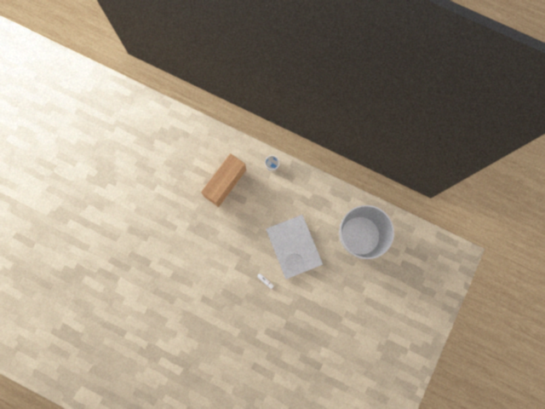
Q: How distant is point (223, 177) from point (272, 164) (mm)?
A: 139
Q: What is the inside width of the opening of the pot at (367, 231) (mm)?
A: 116
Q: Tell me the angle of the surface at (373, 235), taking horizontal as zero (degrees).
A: 0
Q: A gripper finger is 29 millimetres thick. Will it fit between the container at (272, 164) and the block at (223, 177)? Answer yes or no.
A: Yes.
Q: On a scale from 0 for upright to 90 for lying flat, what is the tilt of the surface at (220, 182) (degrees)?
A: 90
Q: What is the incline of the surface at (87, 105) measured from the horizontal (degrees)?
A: 0
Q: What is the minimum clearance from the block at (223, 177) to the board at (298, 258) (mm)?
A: 124
